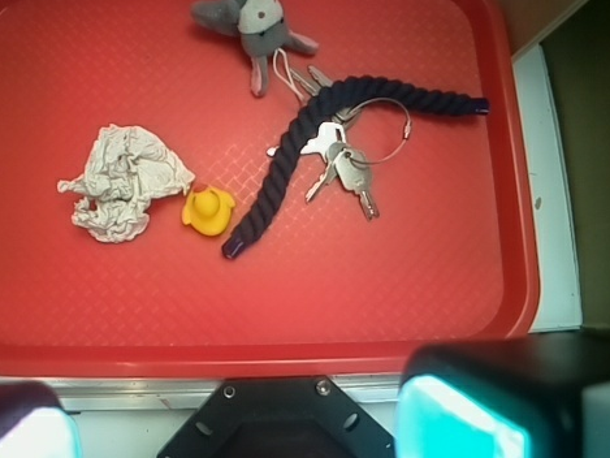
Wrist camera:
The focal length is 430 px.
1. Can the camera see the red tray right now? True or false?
True.
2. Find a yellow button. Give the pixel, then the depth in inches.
Can't see any yellow button.
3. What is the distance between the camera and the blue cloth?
Blue cloth not visible.
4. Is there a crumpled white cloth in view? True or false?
True.
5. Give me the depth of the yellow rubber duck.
10.7 in.
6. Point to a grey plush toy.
254,18
